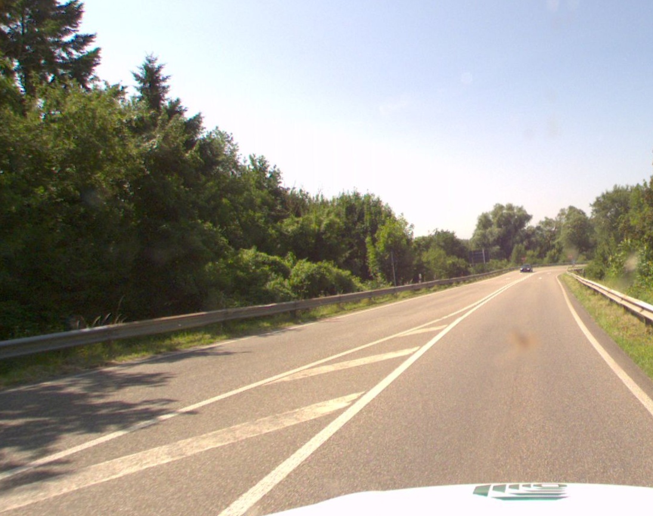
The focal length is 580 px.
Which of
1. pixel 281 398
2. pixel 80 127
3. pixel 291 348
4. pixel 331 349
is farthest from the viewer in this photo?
pixel 80 127

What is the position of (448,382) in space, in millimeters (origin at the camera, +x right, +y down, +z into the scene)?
(1655, 1665, 7710)

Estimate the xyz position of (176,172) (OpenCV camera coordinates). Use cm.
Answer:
(-478, -296, 2308)

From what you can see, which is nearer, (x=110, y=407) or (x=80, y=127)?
(x=110, y=407)

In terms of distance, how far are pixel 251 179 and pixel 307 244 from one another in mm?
20036

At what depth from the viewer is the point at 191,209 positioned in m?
24.3

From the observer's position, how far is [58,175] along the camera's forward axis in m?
18.8

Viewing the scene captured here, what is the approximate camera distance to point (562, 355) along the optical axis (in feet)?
30.4

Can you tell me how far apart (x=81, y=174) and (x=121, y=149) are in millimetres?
2323

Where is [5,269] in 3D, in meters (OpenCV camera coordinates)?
(-6.92, 0.29, 16.45)

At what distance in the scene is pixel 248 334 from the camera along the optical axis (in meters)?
16.5

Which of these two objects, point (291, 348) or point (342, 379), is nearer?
point (342, 379)

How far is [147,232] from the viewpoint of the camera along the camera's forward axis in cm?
2389

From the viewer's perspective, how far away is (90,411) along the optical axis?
781 cm

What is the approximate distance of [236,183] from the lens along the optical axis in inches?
2052

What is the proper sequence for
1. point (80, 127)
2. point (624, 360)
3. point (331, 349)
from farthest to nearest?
point (80, 127), point (331, 349), point (624, 360)

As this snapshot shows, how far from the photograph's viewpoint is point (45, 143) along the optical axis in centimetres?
1874

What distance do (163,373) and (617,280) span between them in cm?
3444

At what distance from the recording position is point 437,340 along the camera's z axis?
12.4m

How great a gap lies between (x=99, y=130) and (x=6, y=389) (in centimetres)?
1074

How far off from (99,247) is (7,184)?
10.4 feet

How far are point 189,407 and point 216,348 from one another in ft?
19.9
